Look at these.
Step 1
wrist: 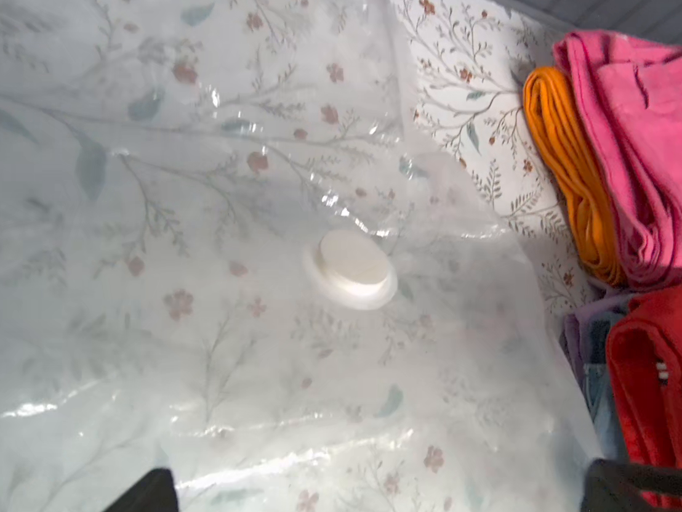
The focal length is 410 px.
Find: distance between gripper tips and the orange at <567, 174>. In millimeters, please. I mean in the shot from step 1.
around 388 millimeters
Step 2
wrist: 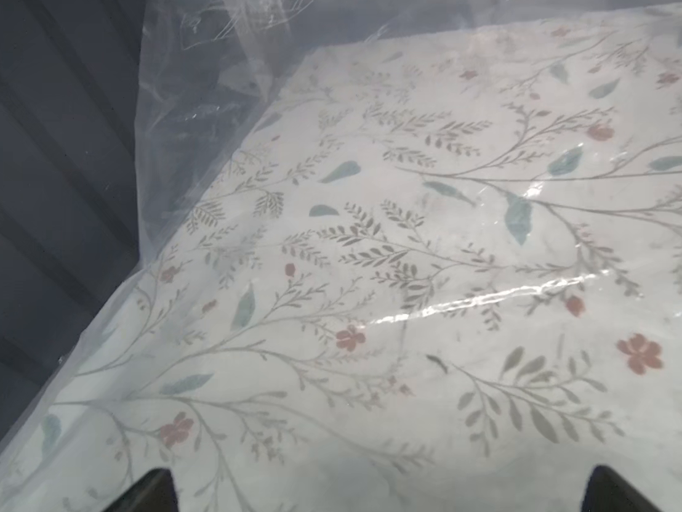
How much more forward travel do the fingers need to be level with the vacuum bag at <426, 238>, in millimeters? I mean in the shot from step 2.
around 154 millimeters
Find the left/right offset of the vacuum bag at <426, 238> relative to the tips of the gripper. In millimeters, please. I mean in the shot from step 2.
right: 29 millimeters
